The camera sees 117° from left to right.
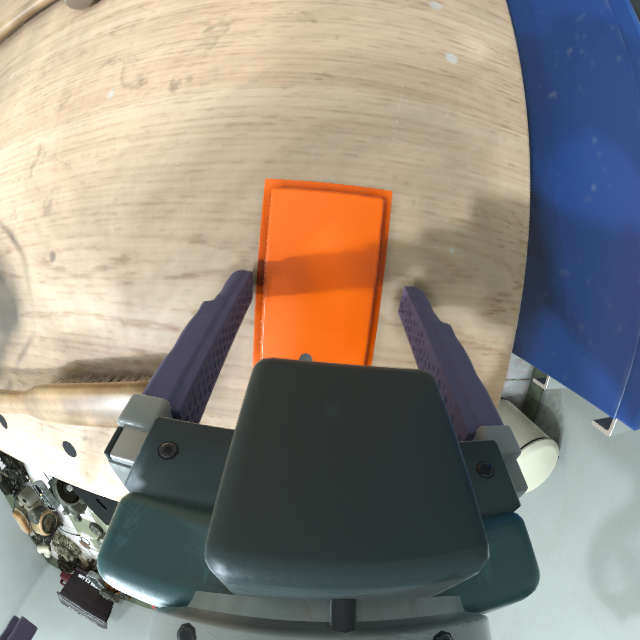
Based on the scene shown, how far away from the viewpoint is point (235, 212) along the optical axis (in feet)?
0.548

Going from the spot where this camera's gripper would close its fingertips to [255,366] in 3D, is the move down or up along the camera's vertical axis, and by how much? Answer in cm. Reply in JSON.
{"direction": "down", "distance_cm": 2.3}

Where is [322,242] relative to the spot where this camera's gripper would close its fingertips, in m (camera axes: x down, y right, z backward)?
(-0.026, -0.003, 0.003)

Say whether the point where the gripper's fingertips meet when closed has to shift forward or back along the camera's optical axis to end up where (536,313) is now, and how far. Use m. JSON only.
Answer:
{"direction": "forward", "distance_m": 0.043}

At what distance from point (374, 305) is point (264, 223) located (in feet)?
0.256

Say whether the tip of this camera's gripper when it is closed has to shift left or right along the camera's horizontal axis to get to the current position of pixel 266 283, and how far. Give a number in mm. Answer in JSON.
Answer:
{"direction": "left", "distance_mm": 34}

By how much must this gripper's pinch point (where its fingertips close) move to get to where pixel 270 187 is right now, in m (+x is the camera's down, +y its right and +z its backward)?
(-0.059, -0.032, 0.005)

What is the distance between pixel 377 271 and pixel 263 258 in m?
0.065

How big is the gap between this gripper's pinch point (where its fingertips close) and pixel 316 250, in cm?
2.3

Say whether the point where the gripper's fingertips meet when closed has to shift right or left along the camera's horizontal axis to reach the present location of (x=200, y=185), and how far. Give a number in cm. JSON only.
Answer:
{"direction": "left", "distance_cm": 7.4}

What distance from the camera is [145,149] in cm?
15.6

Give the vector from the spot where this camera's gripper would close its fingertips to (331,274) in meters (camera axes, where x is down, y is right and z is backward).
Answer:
(-0.009, 0.002, -0.001)

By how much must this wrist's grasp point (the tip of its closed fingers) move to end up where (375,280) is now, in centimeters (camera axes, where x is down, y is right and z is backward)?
(-0.6, 2.7, -0.3)

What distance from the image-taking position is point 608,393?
0.128 meters

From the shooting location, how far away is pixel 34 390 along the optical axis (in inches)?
6.17

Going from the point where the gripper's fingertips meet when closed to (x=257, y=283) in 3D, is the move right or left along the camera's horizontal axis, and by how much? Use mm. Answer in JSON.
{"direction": "left", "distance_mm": 40}

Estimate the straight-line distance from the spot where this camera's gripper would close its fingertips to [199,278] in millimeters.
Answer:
76

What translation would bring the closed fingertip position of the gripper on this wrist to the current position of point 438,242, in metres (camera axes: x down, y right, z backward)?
(-0.030, 0.065, -0.003)

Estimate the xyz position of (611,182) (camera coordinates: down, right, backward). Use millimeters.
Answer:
(-86, 181, -121)

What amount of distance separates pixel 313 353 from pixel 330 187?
9.5 centimetres
